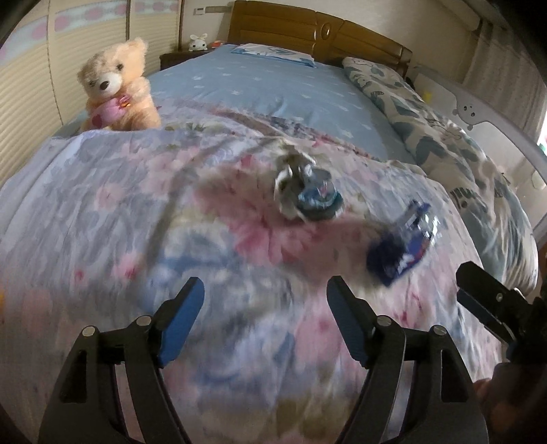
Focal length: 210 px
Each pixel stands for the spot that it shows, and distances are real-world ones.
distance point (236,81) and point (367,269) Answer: 84.3cm
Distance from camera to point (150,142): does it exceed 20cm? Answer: yes
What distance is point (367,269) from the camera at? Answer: 17.3cm
